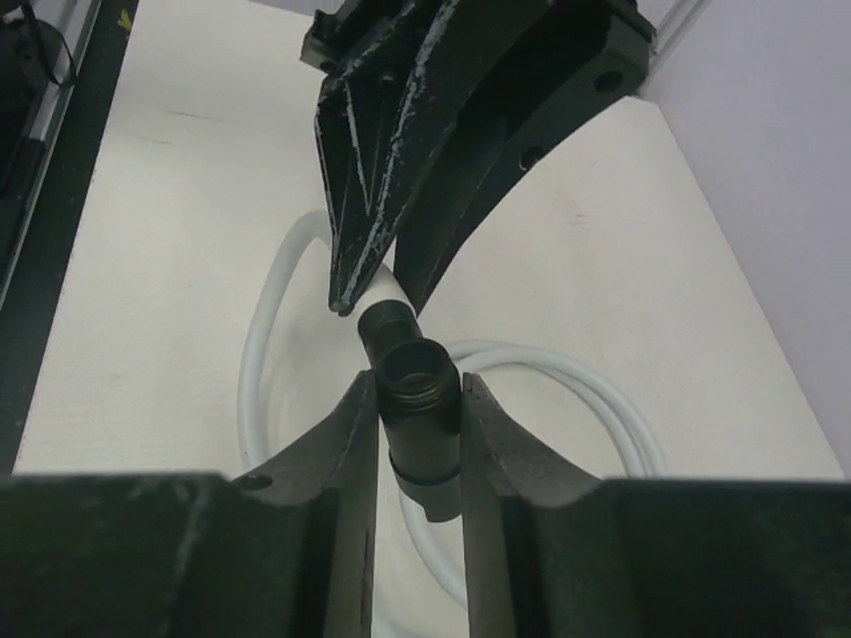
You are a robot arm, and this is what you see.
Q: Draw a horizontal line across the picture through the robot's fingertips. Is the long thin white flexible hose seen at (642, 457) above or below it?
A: The long thin white flexible hose seen at (642, 457) appears below the robot's fingertips in the picture.
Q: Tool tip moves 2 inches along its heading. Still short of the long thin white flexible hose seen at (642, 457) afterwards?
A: Yes.
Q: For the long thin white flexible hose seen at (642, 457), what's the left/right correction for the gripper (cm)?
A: 18.4 centimetres to the right to line up with the long thin white flexible hose seen at (642, 457).
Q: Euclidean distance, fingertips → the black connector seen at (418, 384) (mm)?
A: Estimated at 12 millimetres.
